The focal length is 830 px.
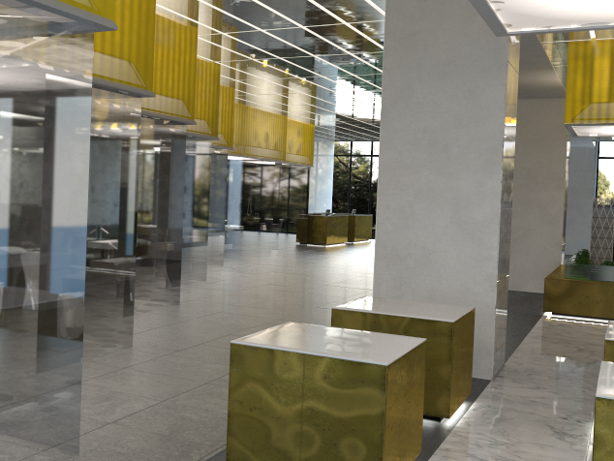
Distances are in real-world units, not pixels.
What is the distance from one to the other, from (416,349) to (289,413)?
1.42 meters

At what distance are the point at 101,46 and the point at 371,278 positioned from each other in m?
17.1

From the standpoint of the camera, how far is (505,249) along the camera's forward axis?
43.8ft

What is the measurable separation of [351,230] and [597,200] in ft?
84.1

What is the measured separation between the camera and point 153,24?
12449 millimetres

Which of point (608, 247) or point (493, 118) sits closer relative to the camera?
point (493, 118)

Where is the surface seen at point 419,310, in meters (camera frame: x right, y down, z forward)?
(1.21, 0.92, 10.46)

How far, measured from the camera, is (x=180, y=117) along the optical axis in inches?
670

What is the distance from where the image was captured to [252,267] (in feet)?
92.2

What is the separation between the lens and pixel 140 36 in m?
12.1

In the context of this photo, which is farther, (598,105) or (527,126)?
(527,126)

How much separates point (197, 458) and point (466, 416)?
3.84 metres

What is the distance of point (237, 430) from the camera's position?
23.9 feet

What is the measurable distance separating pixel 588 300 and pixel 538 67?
5.07 m

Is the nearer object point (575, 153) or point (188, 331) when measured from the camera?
point (188, 331)

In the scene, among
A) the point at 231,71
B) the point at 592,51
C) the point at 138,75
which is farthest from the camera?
the point at 231,71

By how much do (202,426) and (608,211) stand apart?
15925 mm

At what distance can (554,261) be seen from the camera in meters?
25.9

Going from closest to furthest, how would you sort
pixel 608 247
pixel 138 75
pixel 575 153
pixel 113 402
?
pixel 113 402 → pixel 138 75 → pixel 608 247 → pixel 575 153

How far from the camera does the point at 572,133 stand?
22.0 meters

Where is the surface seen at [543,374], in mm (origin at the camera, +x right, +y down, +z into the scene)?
(3189, 2047, 13534)

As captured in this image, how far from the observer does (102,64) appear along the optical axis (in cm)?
1109

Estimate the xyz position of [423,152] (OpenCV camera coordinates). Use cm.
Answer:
(157, -112, 1290)
